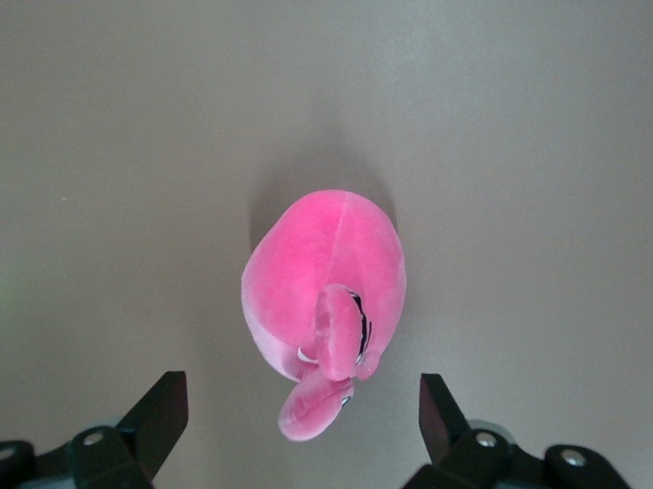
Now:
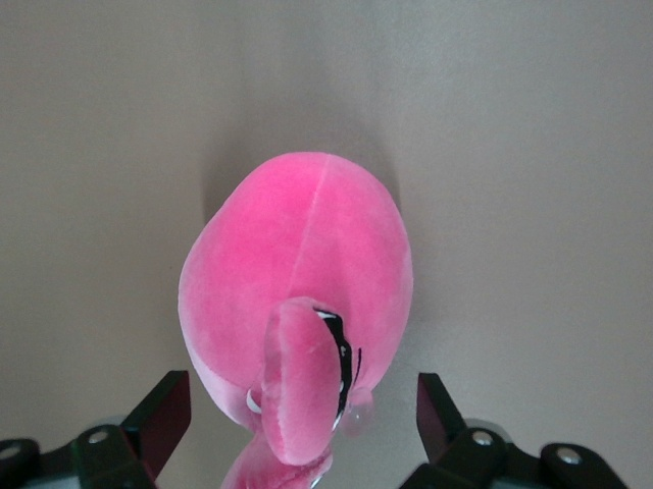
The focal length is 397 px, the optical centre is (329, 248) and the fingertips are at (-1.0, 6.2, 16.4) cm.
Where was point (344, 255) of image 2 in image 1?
[360, 260]
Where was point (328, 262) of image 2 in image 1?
[350, 264]
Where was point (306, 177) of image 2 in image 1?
[333, 208]
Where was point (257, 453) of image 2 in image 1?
[307, 382]
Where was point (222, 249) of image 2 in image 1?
[279, 256]
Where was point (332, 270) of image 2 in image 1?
[352, 270]
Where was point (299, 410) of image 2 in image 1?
[340, 342]
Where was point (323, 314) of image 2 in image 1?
[351, 294]
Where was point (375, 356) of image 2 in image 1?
[381, 329]
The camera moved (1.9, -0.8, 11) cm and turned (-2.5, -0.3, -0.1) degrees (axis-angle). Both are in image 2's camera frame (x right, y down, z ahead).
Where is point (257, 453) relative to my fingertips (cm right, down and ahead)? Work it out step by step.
In image 1: (307, 382)
Lens distortion: small
With the camera's turn undone = (307, 382) rotated by (2.5, 0.3, 0.1) degrees = (309, 363)
Shift in y = 363 - 453 = -90 px
Pixels from centre = 363 - 248 = 115 px
Depth = (focal length * move down - pixels from centre * move ahead) / shift = (397 * (-0.8) - 115 * 11) / (-90) = (-317.6 - 1265) / (-90) = -1582.6 / (-90) = 17.6 cm
Right of the camera = (x - centre x) * depth / focal length = (257 - 329) * 17.6 / 397 = -3.2 cm
Down from the camera = (y - centre y) * depth / focal length = (453 - 248) * 17.6 / 397 = 9.1 cm
Offset = (right, down, depth) - fingertips = (-3.2, 9.1, 17.6) - (-1.0, 6.2, 16.4) = (-2.2, 2.9, 1.2) cm
If I closed now, would that point be between the fingertips? no
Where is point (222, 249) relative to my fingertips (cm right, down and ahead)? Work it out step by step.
In image 1: (279, 256)
Lens distortion: small
With the camera's turn undone = (279, 256) rotated by (2.5, 0.3, 0.1) degrees = (281, 239)
Shift in x = 281 - 222 = 59 px
Pixels from centre = 281 - 329 = -48 px
Depth = (focal length * move right - pixels from centre * move ahead) / shift = (397 * 1.9 - (-48) * 11) / 59 = (754.3 - (-528)) / 59 = 1282.3 / 59 = 21.7 cm
Right of the camera = (x - centre x) * depth / focal length = (222 - 329) * 21.7 / 397 = -5.8 cm
Down from the camera = (y - centre y) * depth / focal length = (249 - 248) * 21.7 / 397 = 0.1 cm
Offset = (right, down, depth) - fingertips = (-5.8, 0.1, 21.7) - (-1.0, 6.2, 16.4) = (-4.8, -6.1, 5.3) cm
If I closed now, would that point be between the fingertips? no
